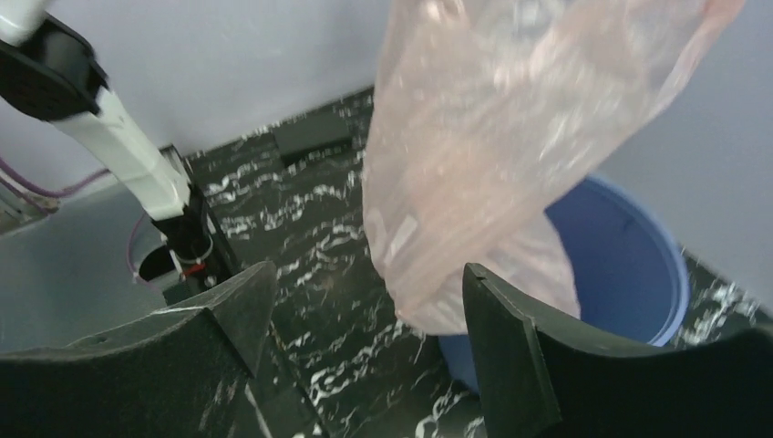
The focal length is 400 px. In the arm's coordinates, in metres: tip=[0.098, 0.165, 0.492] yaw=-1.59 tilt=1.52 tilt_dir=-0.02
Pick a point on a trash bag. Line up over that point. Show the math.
Trash bag: pixel (521, 82)
Going straight down, the gripper lands: below the picture
Gap right in the picture ≈ 0.088 m
Gap up in the picture ≈ 0.125 m
Picture right, in the arm's axes = (cos(yaw), sin(yaw)) = (cos(-1.59), sin(-1.59)) = (-0.019, -1.000)
Picture up, in the arm's axes = (-sin(yaw), cos(yaw)) = (1.000, -0.019)
Move = gap right × picture right + gap up × picture up = 0.088 × (-0.019, -1.000) + 0.125 × (1.000, -0.019) = (0.123, -0.090) m
Target = tip + move = (0.098, 0.165) + (0.123, -0.090) = (0.221, 0.075) m
Distance to move = √(0.123² + (-0.090)²) = 0.152 m
Lined up to begin with (within 0.02 m)? 0.152 ≥ 0.02, so no
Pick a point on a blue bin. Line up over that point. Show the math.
Blue bin: pixel (632, 280)
Going straight down, the gripper lands: below the picture
Gap right in the picture ≈ 0.293 m
Gap up in the picture ≈ 0.145 m
Picture right, in the arm's axes = (cos(yaw), sin(yaw)) = (cos(-1.59), sin(-1.59)) = (-0.019, -1.000)
Picture up, in the arm's axes = (-sin(yaw), cos(yaw)) = (1.000, -0.019)
Move = gap right × picture right + gap up × picture up = 0.293 × (-0.019, -1.000) + 0.145 × (1.000, -0.019) = (0.139, -0.296) m
Target = tip + move = (0.098, 0.165) + (0.139, -0.296) = (0.237, -0.131) m
Distance to move = √(0.139² + (-0.296)²) = 0.327 m
Lined up to begin with (within 0.02 m)? 0.327 ≥ 0.02, so no
